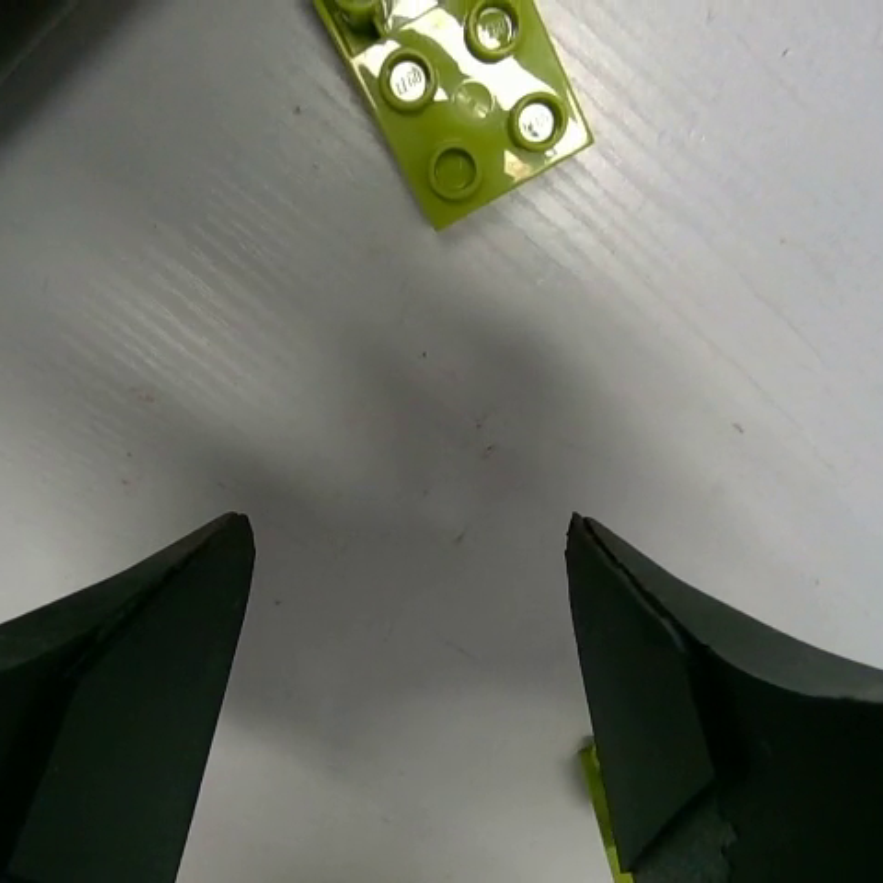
Query: teleop check: sideways distance from claw to the yellow-green lego @ <464, 83>, in millimetres?
Result: Probably 11 mm to the right.
Query: How far forward of the tool tip is the yellow-green lego @ <464, 83>, along the tool axis, in millimetres?
Result: I'd say 58 mm.
